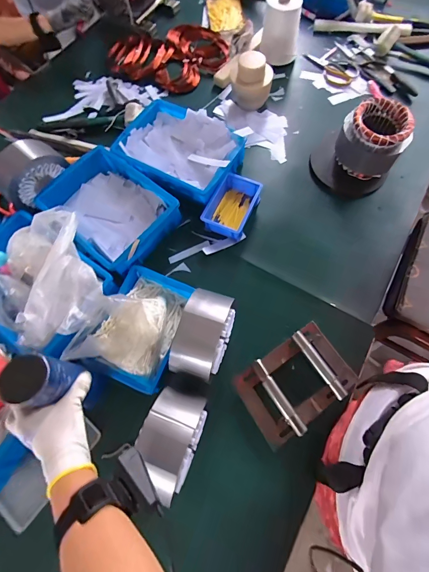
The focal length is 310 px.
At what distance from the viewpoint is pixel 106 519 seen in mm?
360

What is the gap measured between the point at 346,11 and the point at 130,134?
0.854 metres

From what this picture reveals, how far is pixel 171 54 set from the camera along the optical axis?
0.946 meters

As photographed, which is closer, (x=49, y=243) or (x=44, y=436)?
(x=44, y=436)

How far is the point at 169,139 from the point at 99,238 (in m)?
0.312

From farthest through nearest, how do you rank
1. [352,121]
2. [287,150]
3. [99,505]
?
[287,150] → [352,121] → [99,505]

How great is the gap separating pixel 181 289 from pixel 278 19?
80.1cm

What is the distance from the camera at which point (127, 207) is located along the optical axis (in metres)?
0.730

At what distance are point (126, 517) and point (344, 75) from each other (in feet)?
3.682

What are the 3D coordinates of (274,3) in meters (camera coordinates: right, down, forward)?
(0.164, -0.784, 0.767)

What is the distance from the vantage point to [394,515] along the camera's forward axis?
8.72 inches

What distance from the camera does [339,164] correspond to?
2.429 feet

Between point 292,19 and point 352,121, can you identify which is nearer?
point 352,121

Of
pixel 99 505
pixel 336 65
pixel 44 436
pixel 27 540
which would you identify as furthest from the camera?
pixel 336 65

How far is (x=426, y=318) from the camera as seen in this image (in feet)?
3.035

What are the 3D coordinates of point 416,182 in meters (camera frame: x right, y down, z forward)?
(0.525, -0.274, 0.759)

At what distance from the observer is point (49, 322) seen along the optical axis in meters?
0.580

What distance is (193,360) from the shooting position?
21.31 inches

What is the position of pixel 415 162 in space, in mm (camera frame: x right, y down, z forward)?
(536, -333, 771)

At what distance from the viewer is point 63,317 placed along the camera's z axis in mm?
587

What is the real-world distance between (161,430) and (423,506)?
1.203 feet

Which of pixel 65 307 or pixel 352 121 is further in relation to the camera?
pixel 352 121

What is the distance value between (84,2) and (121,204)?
67.5cm
